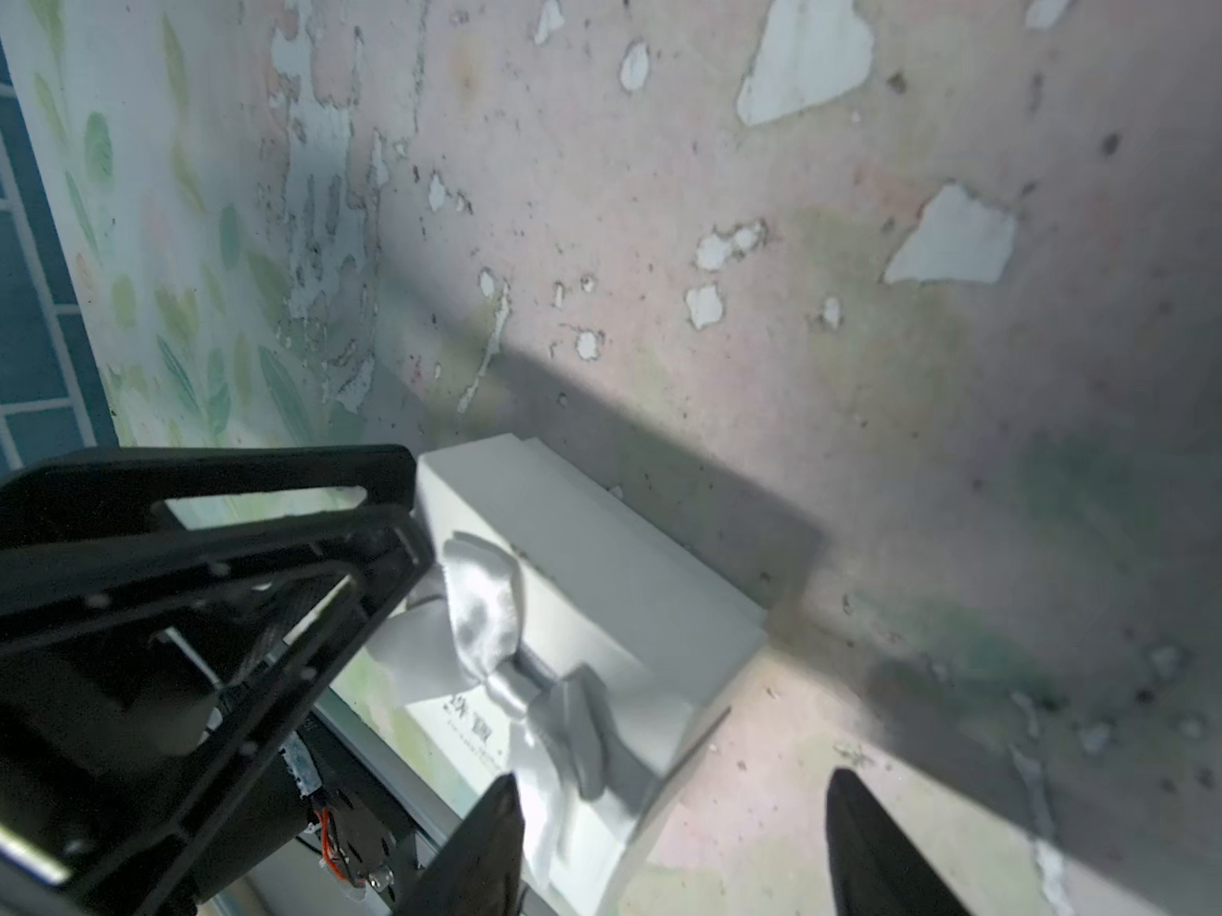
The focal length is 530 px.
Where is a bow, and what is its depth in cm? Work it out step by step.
Pixel: (447, 648)
Opposite edges: (424, 582), (585, 799)
Size in the image = √((585 − 424)² + (799 − 582)²) = 270 px
Physical size ≈ 6.3 cm
Depth = focal length × physical size / size in the image = 530 × 6.3 / 270 = 12.4 cm
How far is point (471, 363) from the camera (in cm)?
14.3
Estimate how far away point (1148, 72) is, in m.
0.06
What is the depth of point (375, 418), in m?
0.18
